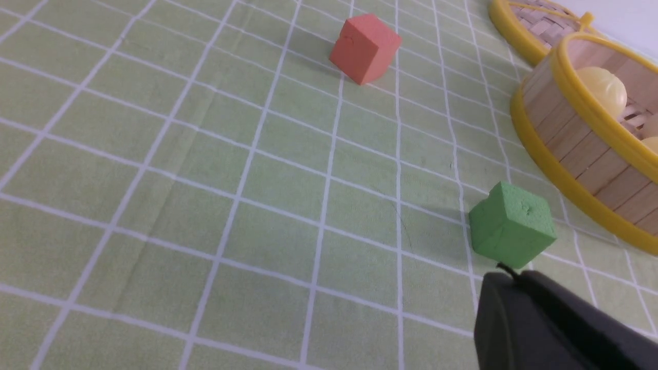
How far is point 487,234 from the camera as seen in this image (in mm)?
279

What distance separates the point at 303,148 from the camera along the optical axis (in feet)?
0.938

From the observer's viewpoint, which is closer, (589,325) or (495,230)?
(589,325)

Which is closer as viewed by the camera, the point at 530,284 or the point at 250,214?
the point at 530,284

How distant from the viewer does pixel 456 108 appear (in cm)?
39.1

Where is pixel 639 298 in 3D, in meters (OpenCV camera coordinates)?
(0.214, 0.075, 0.324)

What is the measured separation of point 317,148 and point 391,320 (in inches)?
4.52

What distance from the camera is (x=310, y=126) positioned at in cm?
30.1

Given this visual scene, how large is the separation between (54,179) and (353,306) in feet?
0.490

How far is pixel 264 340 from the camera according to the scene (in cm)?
20.0

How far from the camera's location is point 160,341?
7.22 inches

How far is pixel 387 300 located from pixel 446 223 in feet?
0.261

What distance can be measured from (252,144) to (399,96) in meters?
0.147

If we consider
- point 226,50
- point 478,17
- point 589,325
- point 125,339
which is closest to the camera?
point 589,325

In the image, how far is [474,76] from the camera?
17.39 inches

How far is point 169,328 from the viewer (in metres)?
0.188

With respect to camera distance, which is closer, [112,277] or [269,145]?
[112,277]

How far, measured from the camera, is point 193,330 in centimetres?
19.1

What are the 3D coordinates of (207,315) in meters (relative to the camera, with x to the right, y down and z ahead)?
(-0.052, 0.053, 0.197)

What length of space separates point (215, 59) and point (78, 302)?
18.1cm

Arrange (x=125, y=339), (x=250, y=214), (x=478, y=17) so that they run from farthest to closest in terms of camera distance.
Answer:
(x=478, y=17) > (x=250, y=214) > (x=125, y=339)

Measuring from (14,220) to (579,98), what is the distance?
36.7 centimetres

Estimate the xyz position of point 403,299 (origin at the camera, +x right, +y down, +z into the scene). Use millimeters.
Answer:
(38, 57, 243)
